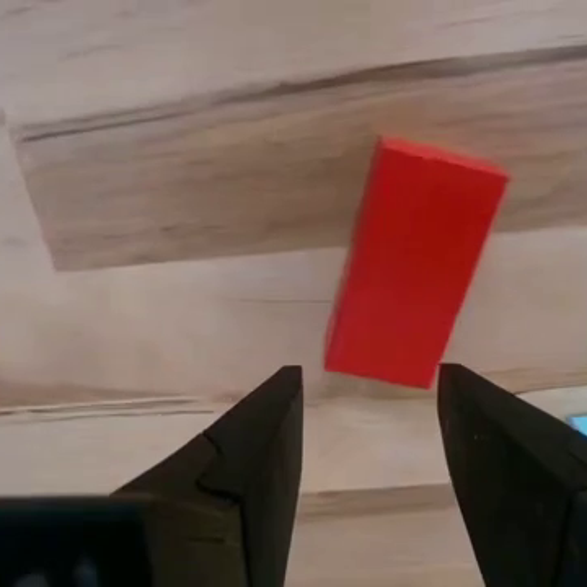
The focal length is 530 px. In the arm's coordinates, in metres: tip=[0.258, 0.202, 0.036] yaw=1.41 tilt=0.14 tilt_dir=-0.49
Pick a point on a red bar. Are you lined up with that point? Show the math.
Red bar: at (414, 260)
Going straight down, the gripper lands at: (374, 307)
Gap right in the picture: about 0.010 m
Gap up in the picture: about 0.013 m
Picture right, in the arm's axes = (cos(yaw), sin(yaw)) = (cos(1.41), sin(1.41)) = (0.160, 0.987)
Picture up, in the arm's axes = (-sin(yaw), cos(yaw)) = (-0.987, 0.160)
Move = gap right * picture right + gap up * picture up = 0.010 * (0.160, 0.987) + 0.013 * (-0.987, 0.160) = (-0.011, 0.012) m
Target = tip + move = (0.258, 0.202) + (-0.011, 0.012) = (0.247, 0.214) m
Length of the move = sqrt((-0.011)^2 + 0.012^2) = 0.016 m
Lined up (within 0.02 m)? 0.016 < 0.02, so yes
